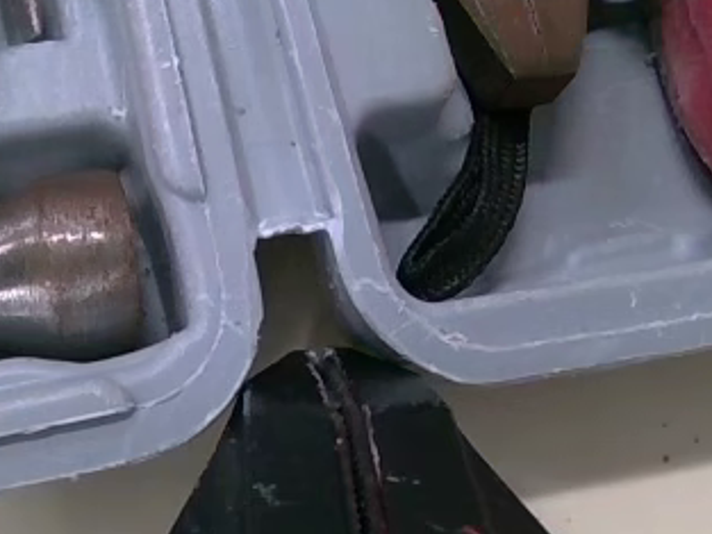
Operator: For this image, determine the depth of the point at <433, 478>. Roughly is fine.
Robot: 73 millimetres from the camera.
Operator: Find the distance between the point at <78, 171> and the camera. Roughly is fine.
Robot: The point at <78, 171> sits about 91 millimetres away.
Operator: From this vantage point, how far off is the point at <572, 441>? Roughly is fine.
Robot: About 107 millimetres.
